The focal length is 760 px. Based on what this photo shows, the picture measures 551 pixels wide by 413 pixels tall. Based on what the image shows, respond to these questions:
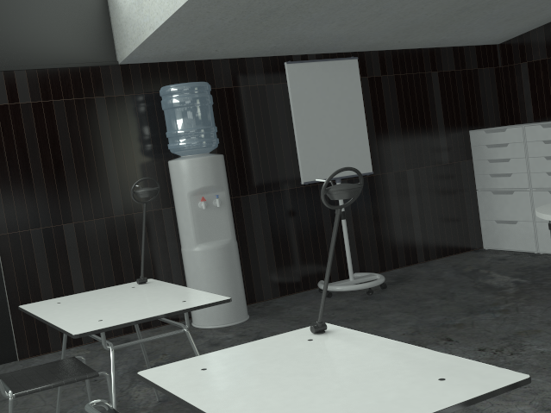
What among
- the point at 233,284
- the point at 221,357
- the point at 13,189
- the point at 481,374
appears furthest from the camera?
the point at 233,284

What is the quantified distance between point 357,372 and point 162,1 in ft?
11.1

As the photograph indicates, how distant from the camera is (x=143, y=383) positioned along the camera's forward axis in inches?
174

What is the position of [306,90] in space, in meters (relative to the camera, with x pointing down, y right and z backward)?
(-0.91, 0.24, -6.01)

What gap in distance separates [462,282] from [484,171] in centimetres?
161

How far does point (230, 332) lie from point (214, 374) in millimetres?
3197

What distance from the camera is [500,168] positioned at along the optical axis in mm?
7176

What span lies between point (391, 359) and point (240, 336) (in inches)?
124

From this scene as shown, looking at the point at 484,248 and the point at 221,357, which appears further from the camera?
the point at 484,248

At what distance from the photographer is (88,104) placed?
5473 mm

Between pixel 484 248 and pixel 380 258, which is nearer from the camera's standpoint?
pixel 380 258

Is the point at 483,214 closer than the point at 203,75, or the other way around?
the point at 203,75

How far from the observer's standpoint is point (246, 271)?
6176 mm

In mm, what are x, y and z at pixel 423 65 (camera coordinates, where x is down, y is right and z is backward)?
(-1315, 1386, -7176)

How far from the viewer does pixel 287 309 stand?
19.4ft

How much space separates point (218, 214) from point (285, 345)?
3.17 metres

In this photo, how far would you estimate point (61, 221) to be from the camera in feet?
17.6

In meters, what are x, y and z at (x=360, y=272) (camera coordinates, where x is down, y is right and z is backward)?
(0.56, 0.71, -6.50)

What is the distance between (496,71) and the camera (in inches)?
303

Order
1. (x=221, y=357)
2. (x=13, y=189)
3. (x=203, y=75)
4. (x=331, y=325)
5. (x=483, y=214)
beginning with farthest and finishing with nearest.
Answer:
(x=483, y=214) → (x=203, y=75) → (x=13, y=189) → (x=331, y=325) → (x=221, y=357)

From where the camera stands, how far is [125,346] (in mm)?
3172

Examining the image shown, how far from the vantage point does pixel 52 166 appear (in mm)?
5329

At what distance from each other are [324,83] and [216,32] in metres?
1.14
